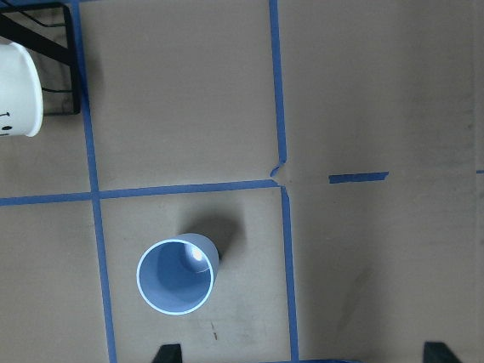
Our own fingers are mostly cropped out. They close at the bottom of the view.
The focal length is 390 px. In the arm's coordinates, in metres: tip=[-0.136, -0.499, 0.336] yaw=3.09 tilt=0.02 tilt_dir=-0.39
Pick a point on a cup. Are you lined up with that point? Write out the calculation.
Cup: at (176, 272)
Going straight down, the gripper lands at: (290, 224)
Offset right in the image: about -0.141 m
Offset up in the image: about -0.055 m
Image right, in the arm's axes = (cos(yaw), sin(yaw)) = (cos(3.09), sin(3.09)) = (-0.999, 0.052)
Image up, in the arm's axes = (-sin(yaw), cos(yaw)) = (-0.052, -0.999)
Move = offset right * image right + offset up * image up = -0.141 * (-0.999, 0.052) + (-0.055) * (-0.052, -0.999) = (0.144, 0.048) m
New position = tip + move = (-0.136, -0.499) + (0.144, 0.048) = (0.008, -0.451) m
Length of the move = sqrt(0.144^2 + 0.048^2) = 0.152 m
Lined up (within 0.02 m)? 0.152 >= 0.02, so no
